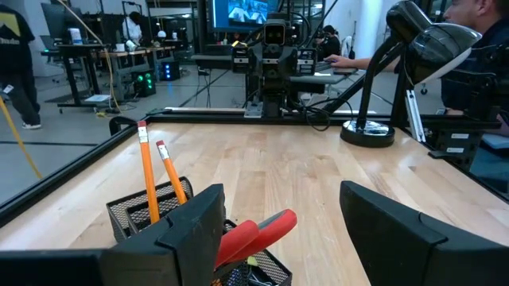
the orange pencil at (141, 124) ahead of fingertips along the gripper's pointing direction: 0.139 meters.
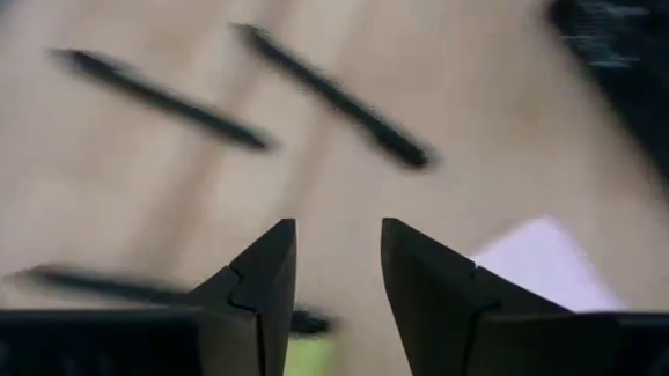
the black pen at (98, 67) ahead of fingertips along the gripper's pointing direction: 0.131 meters.
